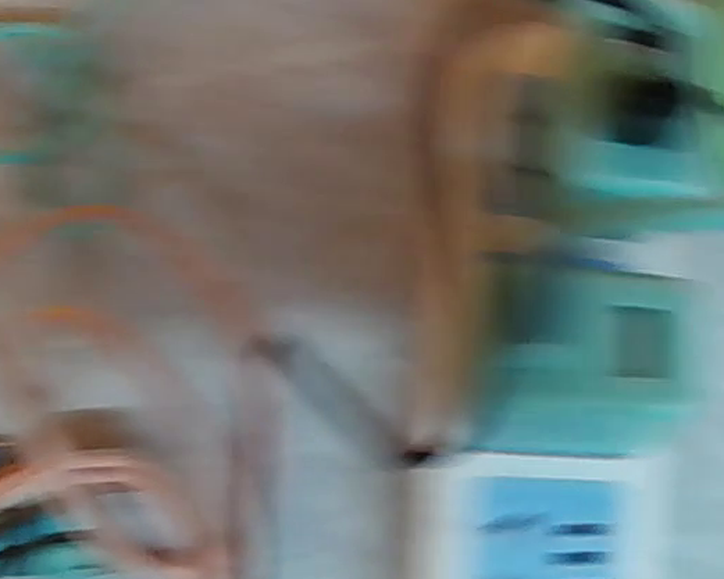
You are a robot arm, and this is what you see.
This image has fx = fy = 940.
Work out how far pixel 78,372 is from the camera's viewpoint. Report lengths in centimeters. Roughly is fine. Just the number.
23
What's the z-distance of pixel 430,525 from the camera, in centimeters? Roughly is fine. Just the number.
20
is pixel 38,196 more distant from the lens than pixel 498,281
Yes.
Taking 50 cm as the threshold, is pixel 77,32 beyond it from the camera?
No.
